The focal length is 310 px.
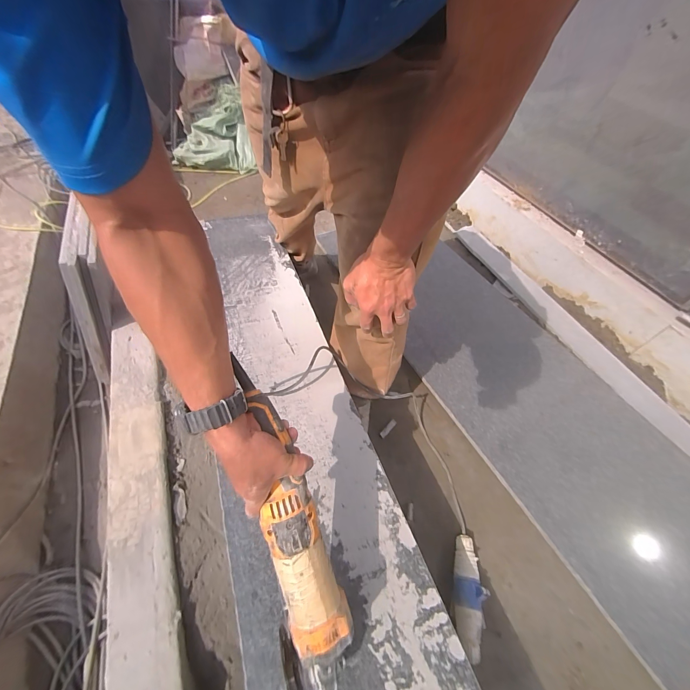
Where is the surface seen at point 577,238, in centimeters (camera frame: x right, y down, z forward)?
(82.8, -37.7, 110.4)

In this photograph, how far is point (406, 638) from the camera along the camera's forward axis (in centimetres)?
43.6

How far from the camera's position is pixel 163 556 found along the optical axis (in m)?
0.62

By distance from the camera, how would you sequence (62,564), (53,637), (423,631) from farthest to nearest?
1. (62,564)
2. (53,637)
3. (423,631)

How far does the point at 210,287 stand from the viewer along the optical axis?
31.4 cm

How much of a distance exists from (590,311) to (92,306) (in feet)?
5.17

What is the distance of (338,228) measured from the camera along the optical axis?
0.51 meters

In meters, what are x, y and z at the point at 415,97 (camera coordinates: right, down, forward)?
(0.085, -0.295, 0.372)

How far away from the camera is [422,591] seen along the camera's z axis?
1.539ft

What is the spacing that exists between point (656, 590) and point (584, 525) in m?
0.14

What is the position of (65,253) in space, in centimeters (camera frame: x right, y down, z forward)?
(-69.1, -22.7, 77.7)

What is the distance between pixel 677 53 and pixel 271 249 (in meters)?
1.18

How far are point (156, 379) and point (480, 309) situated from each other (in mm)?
1044

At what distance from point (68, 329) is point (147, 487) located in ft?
2.82

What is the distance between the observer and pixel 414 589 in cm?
47.1

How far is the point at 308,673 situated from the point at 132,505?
523 millimetres

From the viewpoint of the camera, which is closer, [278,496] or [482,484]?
[278,496]

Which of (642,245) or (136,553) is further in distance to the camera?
(642,245)

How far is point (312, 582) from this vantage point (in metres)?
0.36

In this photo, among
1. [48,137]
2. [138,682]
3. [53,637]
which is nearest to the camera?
[48,137]

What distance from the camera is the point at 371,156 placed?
1.396 ft

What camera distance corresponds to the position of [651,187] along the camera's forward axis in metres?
0.93
